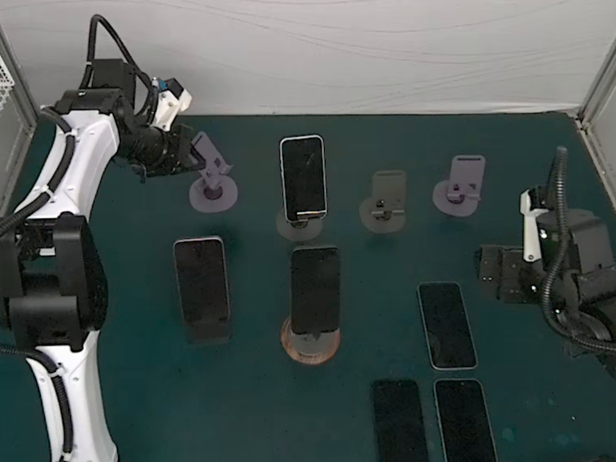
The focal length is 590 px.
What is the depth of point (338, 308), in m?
0.847
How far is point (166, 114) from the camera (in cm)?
89.0
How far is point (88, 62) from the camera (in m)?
0.811
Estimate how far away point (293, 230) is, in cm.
106.6
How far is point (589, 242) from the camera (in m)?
0.592
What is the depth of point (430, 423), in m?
0.843
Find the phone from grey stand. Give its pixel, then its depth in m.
(464, 416), 0.842 m
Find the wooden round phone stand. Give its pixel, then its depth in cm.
(308, 349), 91.1 cm
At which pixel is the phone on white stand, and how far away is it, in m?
(301, 157), 0.980 m
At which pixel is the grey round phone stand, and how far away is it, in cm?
(382, 211), 104.1 cm
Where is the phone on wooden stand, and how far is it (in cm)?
(315, 269), 82.5 cm
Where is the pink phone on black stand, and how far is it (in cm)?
(199, 266), 84.4 cm
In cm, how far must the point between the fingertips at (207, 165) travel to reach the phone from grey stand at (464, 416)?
53.8
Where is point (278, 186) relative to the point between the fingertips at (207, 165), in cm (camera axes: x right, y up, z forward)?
11.5, -3.5, 3.9
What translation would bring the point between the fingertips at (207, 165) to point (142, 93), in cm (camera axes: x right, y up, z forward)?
-8.4, 10.6, -8.5
